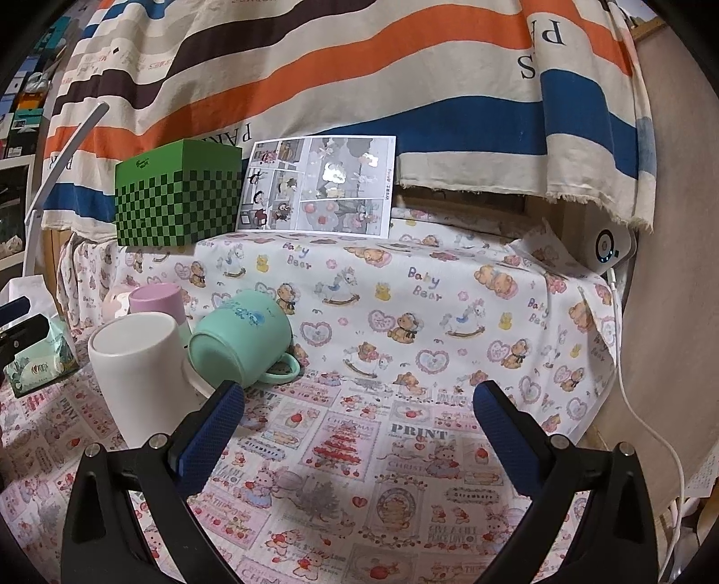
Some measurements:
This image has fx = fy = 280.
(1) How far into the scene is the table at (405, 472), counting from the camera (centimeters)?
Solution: roughly 18.6 cm
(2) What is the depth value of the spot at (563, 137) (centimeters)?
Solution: roughly 14.8 cm
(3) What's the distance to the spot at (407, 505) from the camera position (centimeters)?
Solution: roughly 15.4 cm
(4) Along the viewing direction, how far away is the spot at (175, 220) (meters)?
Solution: roughly 0.277 m
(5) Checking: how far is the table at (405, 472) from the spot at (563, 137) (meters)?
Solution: roughly 0.298 m
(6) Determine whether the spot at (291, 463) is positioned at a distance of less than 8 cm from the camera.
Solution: nope
